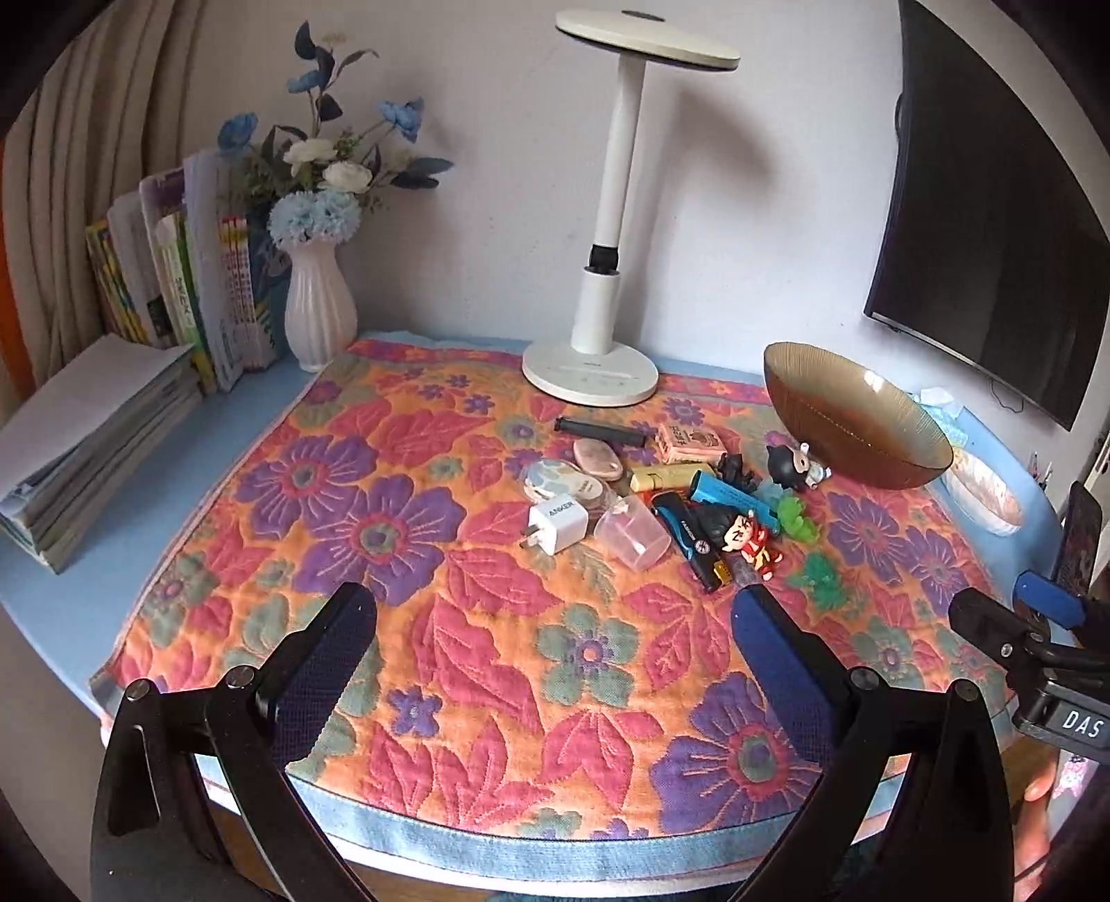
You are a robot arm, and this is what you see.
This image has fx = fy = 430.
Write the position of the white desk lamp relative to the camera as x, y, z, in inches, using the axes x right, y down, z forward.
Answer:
1.8, -4.2, 18.4
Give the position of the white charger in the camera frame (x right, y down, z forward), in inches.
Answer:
0.2, 1.3, 10.4
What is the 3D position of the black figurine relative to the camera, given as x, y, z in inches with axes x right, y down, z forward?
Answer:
8.6, 0.1, 13.1
